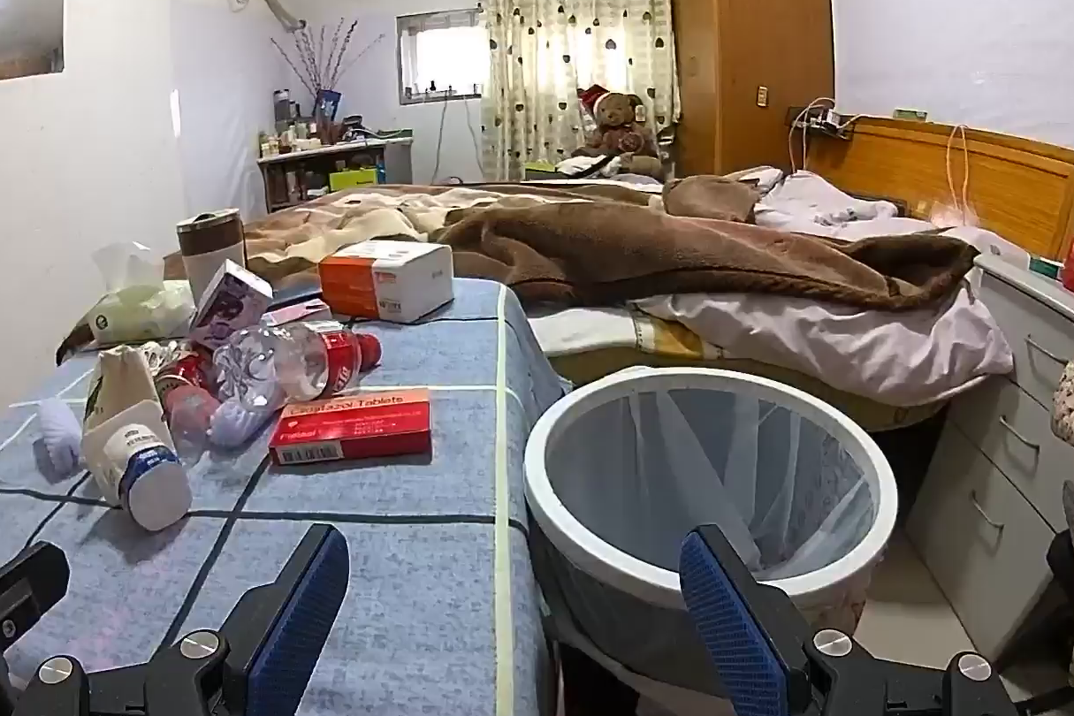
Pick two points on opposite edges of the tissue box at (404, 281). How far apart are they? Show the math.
Actual size ≈ 15.1 cm
Endpoints: (320, 281), (452, 281)
Size in the image = 452 - 320 = 132 px
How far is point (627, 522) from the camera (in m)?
0.41
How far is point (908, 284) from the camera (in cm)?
73.3
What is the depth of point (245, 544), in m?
0.27
